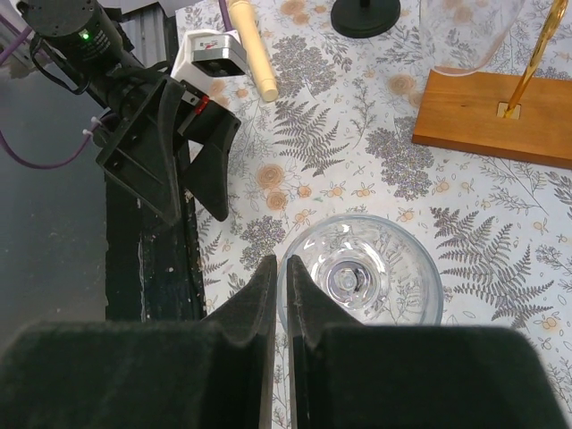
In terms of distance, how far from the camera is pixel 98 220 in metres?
0.525

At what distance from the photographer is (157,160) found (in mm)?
303

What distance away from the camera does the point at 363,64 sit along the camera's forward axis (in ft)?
1.793

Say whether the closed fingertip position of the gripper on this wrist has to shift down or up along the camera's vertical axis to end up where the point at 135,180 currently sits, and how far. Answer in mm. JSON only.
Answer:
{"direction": "up", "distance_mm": 53}

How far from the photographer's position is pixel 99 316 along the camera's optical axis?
0.456m

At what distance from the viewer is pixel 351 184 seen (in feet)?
1.514

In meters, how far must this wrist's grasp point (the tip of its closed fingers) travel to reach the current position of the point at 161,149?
0.201

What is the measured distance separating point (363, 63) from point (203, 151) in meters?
0.310

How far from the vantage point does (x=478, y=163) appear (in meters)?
0.437

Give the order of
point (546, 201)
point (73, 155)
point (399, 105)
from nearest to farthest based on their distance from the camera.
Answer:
point (546, 201), point (399, 105), point (73, 155)

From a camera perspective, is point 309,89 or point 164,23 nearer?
point 309,89

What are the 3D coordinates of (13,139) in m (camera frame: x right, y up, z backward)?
(-0.509, 0.147, -0.648)

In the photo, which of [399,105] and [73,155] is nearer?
[399,105]

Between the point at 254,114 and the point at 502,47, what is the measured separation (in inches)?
14.87

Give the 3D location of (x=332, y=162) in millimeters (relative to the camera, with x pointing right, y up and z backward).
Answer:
(63, 77, -482)

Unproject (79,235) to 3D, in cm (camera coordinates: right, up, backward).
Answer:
(-31.0, -2.6, -52.1)

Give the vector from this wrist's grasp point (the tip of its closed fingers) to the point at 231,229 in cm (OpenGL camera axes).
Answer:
(-7.1, 0.5, -32.1)

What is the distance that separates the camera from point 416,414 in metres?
0.029

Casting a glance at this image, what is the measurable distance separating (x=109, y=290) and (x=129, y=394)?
0.501 m

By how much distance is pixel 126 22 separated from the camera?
73.9cm

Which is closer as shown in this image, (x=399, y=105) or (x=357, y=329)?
(x=357, y=329)

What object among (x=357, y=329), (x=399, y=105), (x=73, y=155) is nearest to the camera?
(x=357, y=329)

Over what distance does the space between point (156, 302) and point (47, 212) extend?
266 mm

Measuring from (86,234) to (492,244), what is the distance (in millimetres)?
545

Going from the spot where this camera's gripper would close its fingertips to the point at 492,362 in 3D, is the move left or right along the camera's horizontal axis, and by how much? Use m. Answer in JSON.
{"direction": "right", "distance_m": 0.020}

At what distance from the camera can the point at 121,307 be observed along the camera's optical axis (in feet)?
1.491

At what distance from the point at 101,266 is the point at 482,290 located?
1.587 ft
